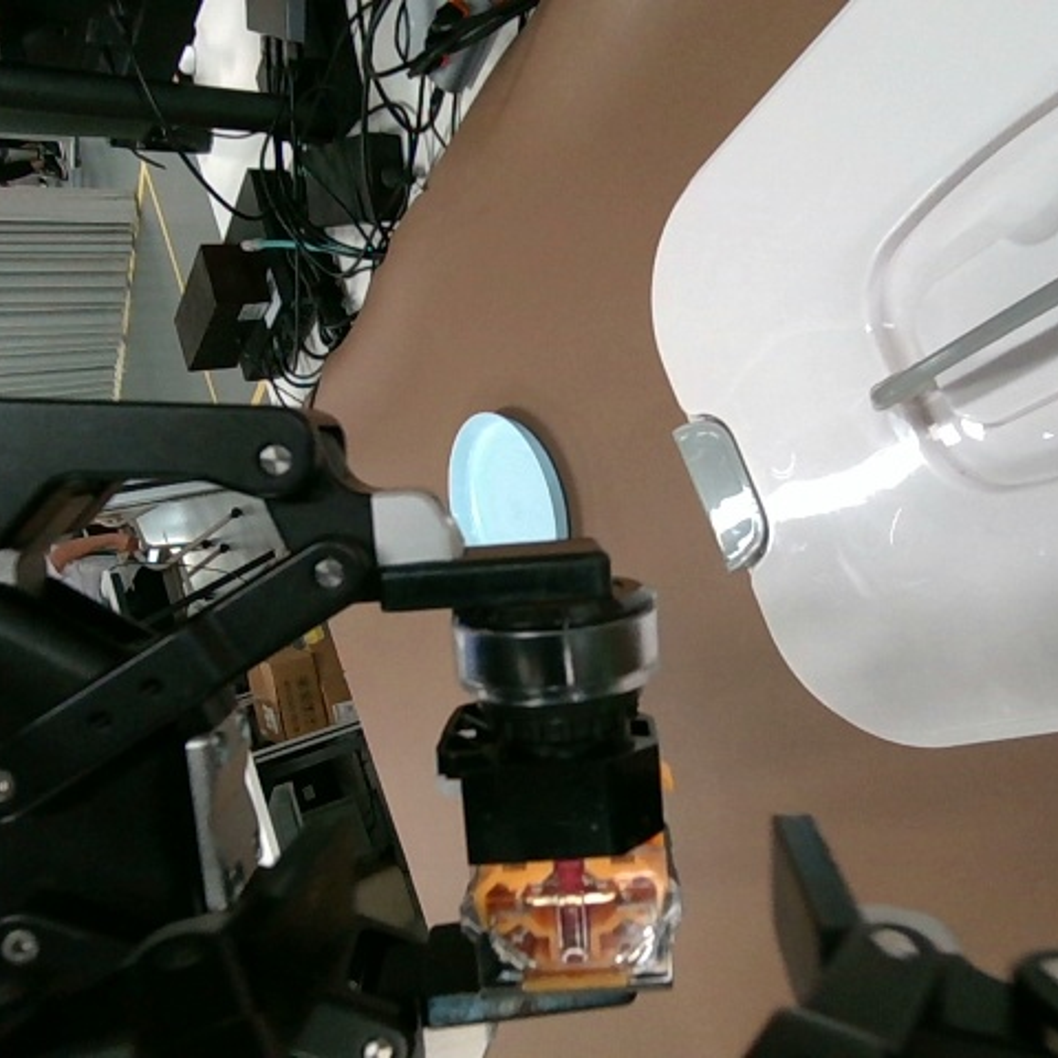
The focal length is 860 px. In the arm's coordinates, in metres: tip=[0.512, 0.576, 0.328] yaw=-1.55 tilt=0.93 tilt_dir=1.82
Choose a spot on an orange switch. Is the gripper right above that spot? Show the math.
Orange switch: at (558, 761)
Where the gripper would land: (559, 843)
Offset right in the image ≈ 0.000 m
Offset up in the image ≈ 0.019 m
Image right, in the arm's axes = (cos(yaw), sin(yaw)) = (cos(-1.55), sin(-1.55)) = (0.021, -1.000)
Image up, in the arm's axes = (-sin(yaw), cos(yaw)) = (1.000, 0.021)
Move = offset right * image right + offset up * image up = 0.000 * (0.021, -1.000) + 0.019 * (1.000, 0.021) = (0.019, 0.000) m
Goal = tip + move = (0.512, 0.576) + (0.019, 0.000) = (0.531, 0.576) m
Distance to move = sqrt(0.019^2 + 0.000^2) = 0.019 m
Lined up (within 0.02 m)? 0.019 < 0.02, so yes
